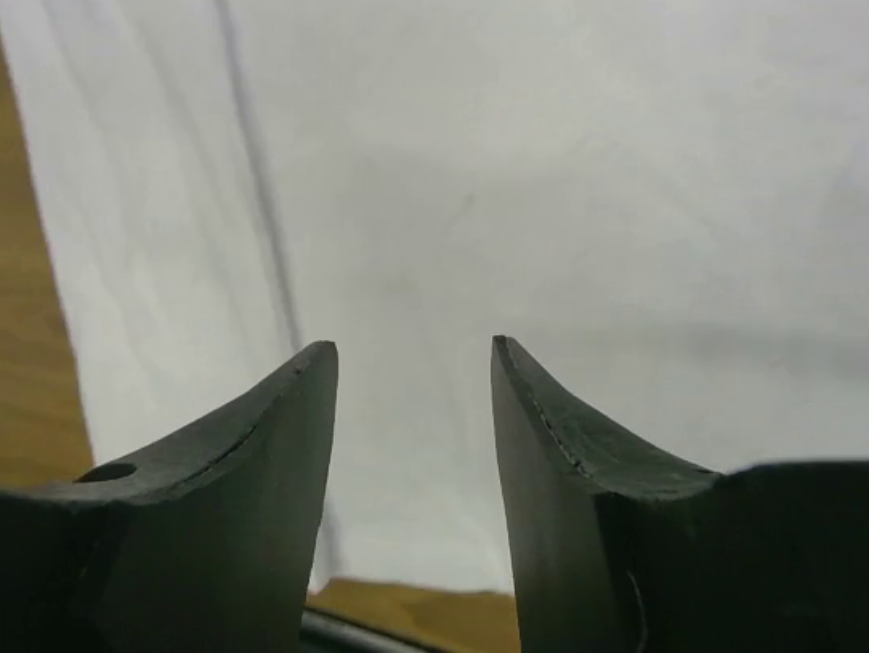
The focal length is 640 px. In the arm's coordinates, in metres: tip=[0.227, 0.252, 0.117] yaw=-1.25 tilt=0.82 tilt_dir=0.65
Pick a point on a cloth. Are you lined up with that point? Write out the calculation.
Cloth: at (611, 124)
Where the gripper would land if it went straight down: (500, 298)
Gap right in the picture ≈ 0.039 m
Gap up in the picture ≈ 0.061 m
Picture right, in the arm's axes = (cos(yaw), sin(yaw)) = (cos(-1.25), sin(-1.25)) = (0.315, -0.949)
Picture up, in the arm's axes = (-sin(yaw), cos(yaw)) = (0.949, 0.315)
Move = gap right * picture right + gap up * picture up = 0.039 * (0.315, -0.949) + 0.061 * (0.949, 0.315) = (0.070, -0.018) m
New position = tip + move = (0.227, 0.252) + (0.070, -0.018) = (0.297, 0.234) m
Length of the move = sqrt(0.070^2 + (-0.018)^2) = 0.072 m
Lined up (within 0.02 m)? 0.072 >= 0.02, so no
